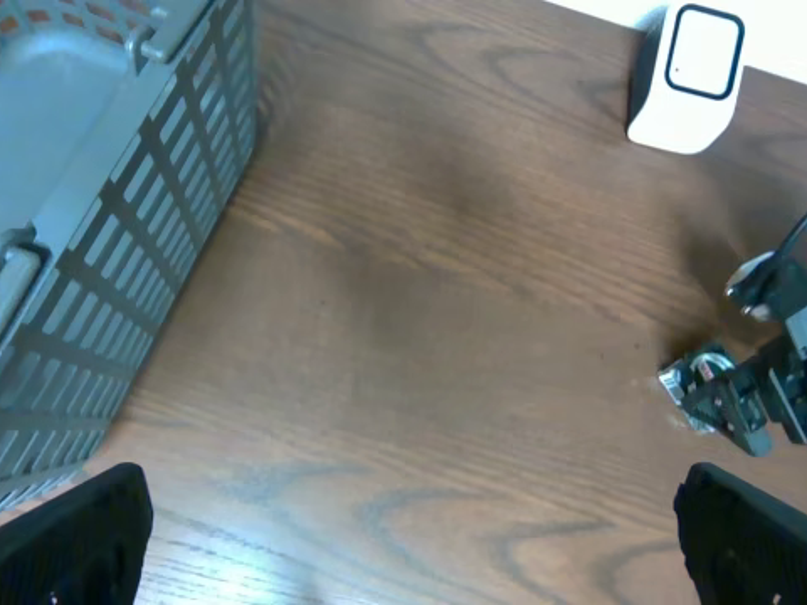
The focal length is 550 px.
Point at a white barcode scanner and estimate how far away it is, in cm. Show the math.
Position in the image: (686, 74)
Opposite edges: (636, 67), (736, 89)
Apparent size = sqrt((736 - 636)^2 + (89 - 67)^2) = 102 px
True size: about 9.9 cm
Distance from the camera = focal length * true size / apparent size = 550 * 9.9 / 102 = 53.4 cm
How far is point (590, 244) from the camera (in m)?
0.545
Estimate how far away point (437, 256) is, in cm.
52.0
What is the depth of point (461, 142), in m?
0.556
